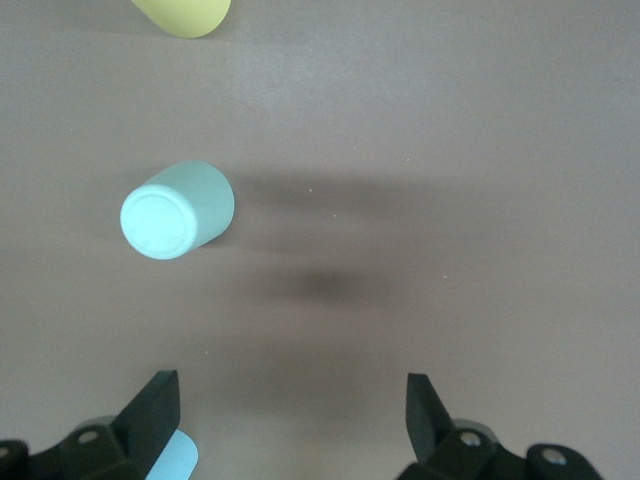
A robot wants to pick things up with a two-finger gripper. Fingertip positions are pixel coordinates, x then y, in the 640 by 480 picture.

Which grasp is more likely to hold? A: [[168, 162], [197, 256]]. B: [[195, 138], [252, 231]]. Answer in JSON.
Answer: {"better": "A", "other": "misses"}

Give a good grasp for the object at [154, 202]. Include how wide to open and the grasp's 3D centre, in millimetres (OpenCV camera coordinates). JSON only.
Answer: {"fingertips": [[149, 166], [207, 255]], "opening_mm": 81, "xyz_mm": [-112, -23, 303]}

